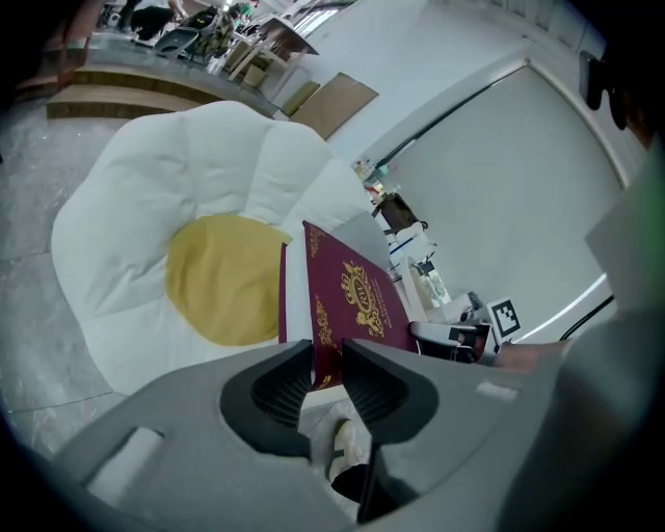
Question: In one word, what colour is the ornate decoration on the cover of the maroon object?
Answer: Gold

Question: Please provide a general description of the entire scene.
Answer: A gripper's dark jaws are positioned at a maroon, book-like object with ornate decoration, in front of a large white, petal-shaped cushion with a yellow centre. The surroundings include a grey floor, pale walls and a cluttered area with wooden steps in the background. A second device bearing a black-and-white square marker is visible on the right.

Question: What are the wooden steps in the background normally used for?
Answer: They are normally used for walking up or down between different floor levels.

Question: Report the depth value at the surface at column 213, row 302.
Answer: About 25.2 cm.

